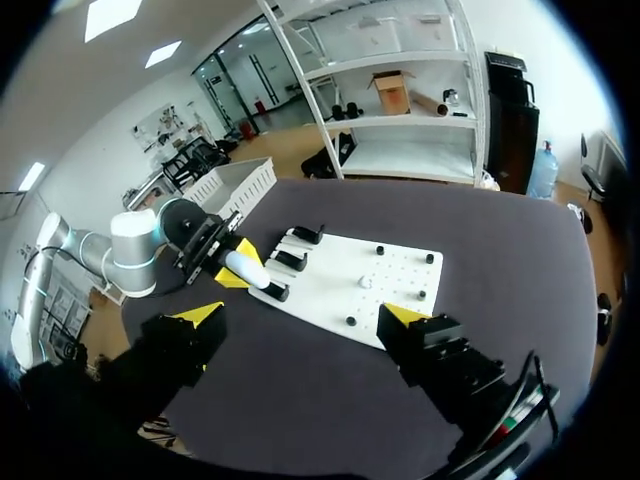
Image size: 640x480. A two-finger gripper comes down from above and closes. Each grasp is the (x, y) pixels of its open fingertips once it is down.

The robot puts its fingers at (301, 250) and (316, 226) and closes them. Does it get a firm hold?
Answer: Yes

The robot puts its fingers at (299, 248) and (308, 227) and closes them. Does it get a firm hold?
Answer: Yes

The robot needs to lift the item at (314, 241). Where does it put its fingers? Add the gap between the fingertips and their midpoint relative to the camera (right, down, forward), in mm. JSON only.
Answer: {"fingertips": [[305, 248], [316, 228]], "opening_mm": 48, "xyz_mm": [7, 10, 388]}

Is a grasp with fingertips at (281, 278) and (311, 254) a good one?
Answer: Yes

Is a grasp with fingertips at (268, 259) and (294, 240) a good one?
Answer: No

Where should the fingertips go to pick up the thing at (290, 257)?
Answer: [[289, 274], [301, 255]]

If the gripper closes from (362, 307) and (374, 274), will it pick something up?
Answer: Yes

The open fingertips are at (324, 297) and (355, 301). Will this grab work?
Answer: No

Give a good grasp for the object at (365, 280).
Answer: [[357, 287], [377, 291]]

